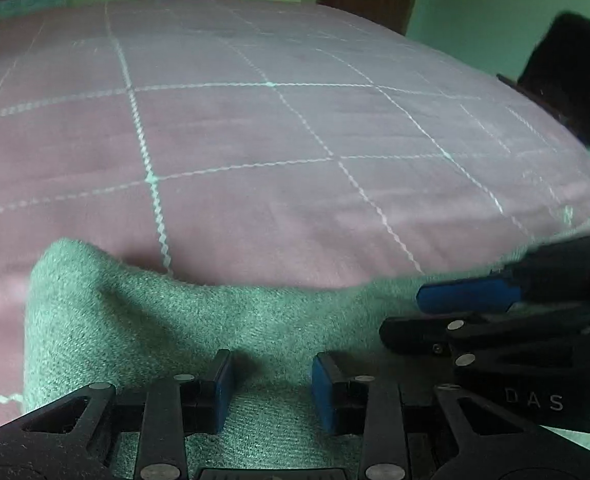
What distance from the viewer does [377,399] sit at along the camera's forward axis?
3.56 inches

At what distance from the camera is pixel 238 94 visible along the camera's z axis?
0.409 m

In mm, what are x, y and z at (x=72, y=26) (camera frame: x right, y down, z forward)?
(-455, -463, 619)

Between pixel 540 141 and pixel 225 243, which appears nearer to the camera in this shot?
pixel 225 243

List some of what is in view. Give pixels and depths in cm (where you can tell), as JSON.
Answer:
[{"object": "grey-green folded pants", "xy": [181, 320], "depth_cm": 16.6}, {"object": "white grid", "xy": [151, 179], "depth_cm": 26.9}, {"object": "black chair", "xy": [576, 69]}]

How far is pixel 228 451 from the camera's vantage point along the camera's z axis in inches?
4.77

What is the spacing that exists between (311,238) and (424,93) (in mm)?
418

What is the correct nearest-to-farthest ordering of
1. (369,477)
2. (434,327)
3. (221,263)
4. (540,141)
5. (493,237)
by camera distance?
(369,477) → (434,327) → (221,263) → (493,237) → (540,141)

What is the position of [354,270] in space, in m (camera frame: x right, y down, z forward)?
(0.038, 0.019, 0.243)

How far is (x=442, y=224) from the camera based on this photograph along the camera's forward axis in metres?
0.308

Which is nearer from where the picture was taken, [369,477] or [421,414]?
[369,477]

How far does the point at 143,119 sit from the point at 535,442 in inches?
14.53

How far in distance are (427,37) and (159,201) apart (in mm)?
2861

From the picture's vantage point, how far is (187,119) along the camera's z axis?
1.136 feet

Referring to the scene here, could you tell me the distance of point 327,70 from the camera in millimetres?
529

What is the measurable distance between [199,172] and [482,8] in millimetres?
2682

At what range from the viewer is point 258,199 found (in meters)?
0.275

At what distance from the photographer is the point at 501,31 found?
199.1cm
